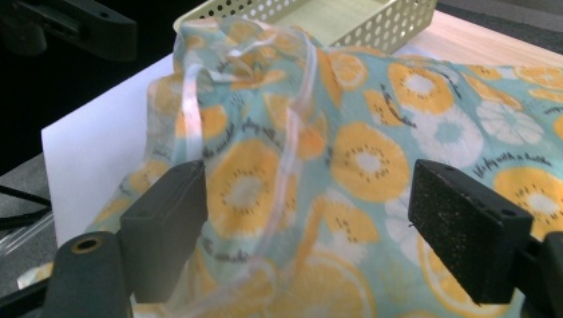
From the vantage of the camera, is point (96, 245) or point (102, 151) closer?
point (96, 245)

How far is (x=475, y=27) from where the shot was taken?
0.392 m

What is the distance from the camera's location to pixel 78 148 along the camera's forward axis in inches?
16.84

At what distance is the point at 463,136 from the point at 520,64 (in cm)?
26.0

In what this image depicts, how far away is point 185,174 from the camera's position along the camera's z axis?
0.287 ft

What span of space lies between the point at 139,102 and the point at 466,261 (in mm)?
476

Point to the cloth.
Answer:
(372, 159)

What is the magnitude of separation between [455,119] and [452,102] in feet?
0.041

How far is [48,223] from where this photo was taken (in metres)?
1.207

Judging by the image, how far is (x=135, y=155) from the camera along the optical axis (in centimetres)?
39.0

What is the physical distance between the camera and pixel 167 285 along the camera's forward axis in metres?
0.071

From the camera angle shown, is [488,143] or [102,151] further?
[102,151]

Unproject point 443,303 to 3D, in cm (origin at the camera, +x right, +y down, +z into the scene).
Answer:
(7.6, 6.8, 13.6)

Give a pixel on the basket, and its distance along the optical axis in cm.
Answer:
[320,19], 44.6 cm

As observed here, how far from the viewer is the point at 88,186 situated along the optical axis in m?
0.382

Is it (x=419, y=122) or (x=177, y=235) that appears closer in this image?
(x=177, y=235)

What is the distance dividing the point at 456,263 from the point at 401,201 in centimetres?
8.2

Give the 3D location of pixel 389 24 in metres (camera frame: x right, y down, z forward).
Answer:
(0.123, -0.153, 0.329)

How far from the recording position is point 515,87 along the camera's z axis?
23.7cm
